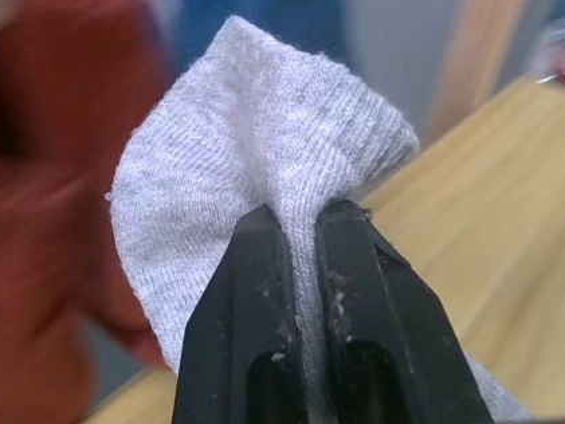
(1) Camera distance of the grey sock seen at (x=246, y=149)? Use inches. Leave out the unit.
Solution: 4.2
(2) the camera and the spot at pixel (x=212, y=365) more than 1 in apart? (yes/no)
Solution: yes
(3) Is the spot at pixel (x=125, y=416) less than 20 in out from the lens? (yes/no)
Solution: yes
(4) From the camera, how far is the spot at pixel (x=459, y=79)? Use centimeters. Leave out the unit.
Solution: 52.3
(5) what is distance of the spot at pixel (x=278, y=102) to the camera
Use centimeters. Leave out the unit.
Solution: 9.9
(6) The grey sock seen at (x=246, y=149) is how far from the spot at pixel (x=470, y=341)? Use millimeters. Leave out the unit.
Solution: 239
